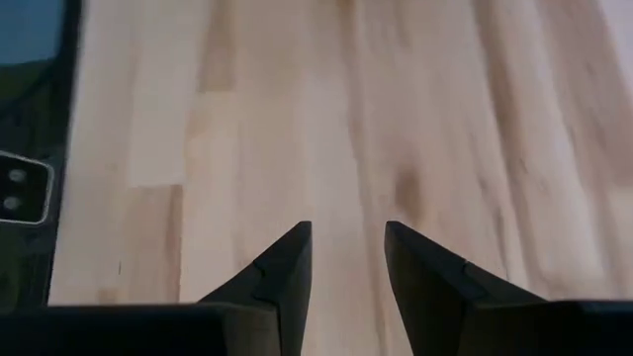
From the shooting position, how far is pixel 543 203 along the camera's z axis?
20.2cm

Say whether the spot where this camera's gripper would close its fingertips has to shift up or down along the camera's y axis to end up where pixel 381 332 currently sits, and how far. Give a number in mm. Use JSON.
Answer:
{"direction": "down", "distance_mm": 76}

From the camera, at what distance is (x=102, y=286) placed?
0.22 m

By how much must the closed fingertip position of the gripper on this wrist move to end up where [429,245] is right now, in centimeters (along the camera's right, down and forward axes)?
(1.8, -0.1, -2.5)

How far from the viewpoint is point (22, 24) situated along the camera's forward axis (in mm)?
275

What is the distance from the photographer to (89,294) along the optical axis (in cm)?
21.7

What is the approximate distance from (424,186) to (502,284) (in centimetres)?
15.2

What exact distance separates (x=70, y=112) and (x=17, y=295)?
137mm

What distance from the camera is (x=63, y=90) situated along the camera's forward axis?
25.5 centimetres

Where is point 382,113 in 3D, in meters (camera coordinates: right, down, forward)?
(0.042, -0.046, 0.226)

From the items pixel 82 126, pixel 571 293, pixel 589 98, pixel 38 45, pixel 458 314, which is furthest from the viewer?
pixel 38 45

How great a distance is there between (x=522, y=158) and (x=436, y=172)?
5.7cm

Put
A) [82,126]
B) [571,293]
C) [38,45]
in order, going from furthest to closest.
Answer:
[38,45], [82,126], [571,293]

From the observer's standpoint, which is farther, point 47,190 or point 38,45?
point 38,45

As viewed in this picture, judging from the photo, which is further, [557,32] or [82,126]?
[82,126]

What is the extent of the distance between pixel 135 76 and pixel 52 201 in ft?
0.36

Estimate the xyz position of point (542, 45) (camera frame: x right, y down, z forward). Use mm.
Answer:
(156, -94, 226)

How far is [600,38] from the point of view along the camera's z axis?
0.22 m

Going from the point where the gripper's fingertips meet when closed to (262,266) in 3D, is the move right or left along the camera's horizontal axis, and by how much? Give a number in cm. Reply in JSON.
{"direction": "left", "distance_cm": 2.4}

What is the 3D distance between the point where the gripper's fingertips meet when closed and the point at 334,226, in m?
0.10

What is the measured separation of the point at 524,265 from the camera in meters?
0.20

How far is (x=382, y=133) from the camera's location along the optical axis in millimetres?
223

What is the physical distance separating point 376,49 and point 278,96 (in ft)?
0.27

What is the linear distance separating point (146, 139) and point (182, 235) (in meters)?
0.08

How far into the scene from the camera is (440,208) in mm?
208

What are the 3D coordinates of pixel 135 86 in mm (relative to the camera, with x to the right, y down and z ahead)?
(-148, -72, 251)
